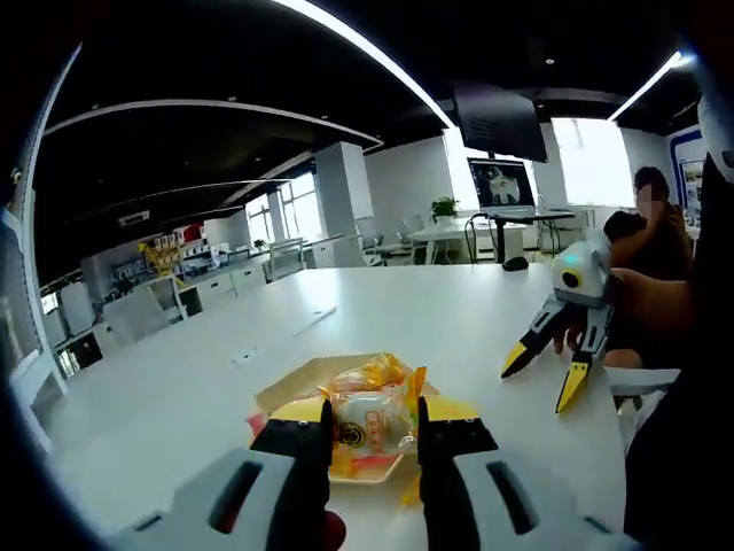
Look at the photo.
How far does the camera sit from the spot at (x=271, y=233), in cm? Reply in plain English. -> The image puts the spot at (x=271, y=233) at a depth of 573 centimetres.
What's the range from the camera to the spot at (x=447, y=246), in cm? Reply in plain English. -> The distance between the camera and the spot at (x=447, y=246) comes out to 245 centimetres.
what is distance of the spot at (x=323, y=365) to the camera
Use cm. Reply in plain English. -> The camera is separated from the spot at (x=323, y=365) by 32 centimetres.
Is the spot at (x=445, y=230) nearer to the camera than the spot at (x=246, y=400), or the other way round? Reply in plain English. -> Of the spot at (x=246, y=400) and the spot at (x=445, y=230), the shallower in depth is the spot at (x=246, y=400).
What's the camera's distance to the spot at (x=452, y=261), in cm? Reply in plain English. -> The depth at the spot at (x=452, y=261) is 250 centimetres.
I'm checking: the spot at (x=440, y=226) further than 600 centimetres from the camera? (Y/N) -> N.
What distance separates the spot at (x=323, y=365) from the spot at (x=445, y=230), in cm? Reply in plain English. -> A string stretched from the spot at (x=323, y=365) to the spot at (x=445, y=230) would measure 226 centimetres.
